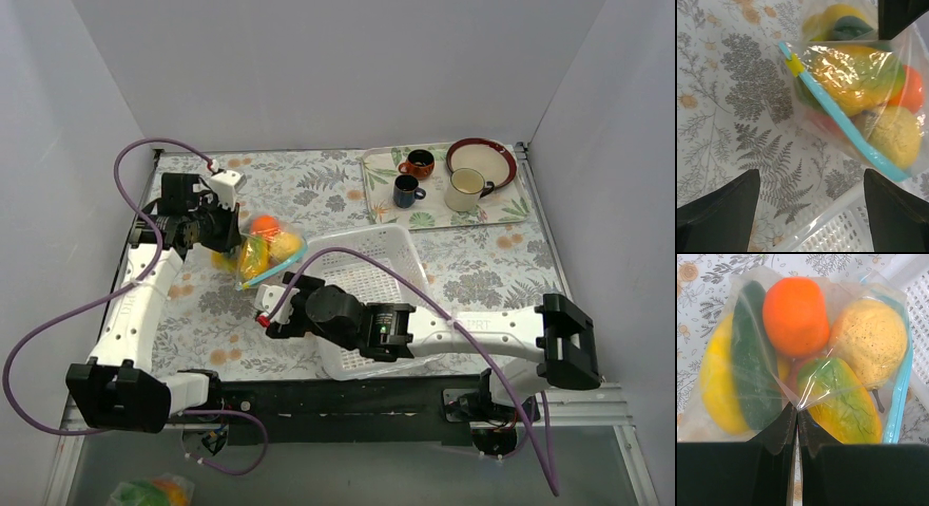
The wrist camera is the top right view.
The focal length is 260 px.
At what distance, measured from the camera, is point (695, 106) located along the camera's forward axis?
1.126 feet

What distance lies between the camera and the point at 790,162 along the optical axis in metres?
0.381

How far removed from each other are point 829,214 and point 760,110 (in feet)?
0.609

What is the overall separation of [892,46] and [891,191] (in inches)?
6.84

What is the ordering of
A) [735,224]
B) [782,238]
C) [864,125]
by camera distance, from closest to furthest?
[735,224] < [864,125] < [782,238]

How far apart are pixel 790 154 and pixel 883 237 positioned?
0.286 m

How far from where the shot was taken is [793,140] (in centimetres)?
39.5

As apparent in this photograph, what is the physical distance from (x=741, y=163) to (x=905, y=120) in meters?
0.214

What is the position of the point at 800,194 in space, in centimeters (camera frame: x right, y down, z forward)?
(-0.3, 9.9, 37.2)

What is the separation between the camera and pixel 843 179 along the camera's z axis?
16.35 inches

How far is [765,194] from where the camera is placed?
1.141ft

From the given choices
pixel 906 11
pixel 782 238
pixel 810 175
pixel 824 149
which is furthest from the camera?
pixel 824 149

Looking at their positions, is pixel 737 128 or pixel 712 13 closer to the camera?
pixel 737 128

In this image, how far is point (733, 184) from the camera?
0.375 ft

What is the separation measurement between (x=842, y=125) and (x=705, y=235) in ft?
0.520

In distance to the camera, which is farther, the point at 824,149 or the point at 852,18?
the point at 824,149

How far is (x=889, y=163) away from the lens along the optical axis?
24.6 centimetres

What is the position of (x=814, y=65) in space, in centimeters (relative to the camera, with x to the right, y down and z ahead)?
(0.9, -4.8, 21.1)

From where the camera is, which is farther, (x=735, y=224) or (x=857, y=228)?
(x=857, y=228)

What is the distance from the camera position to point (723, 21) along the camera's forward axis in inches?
16.01

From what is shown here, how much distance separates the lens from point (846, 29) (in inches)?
10.59

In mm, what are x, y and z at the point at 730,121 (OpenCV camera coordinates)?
(-99, -5, 359)

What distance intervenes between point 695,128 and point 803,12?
0.300 metres
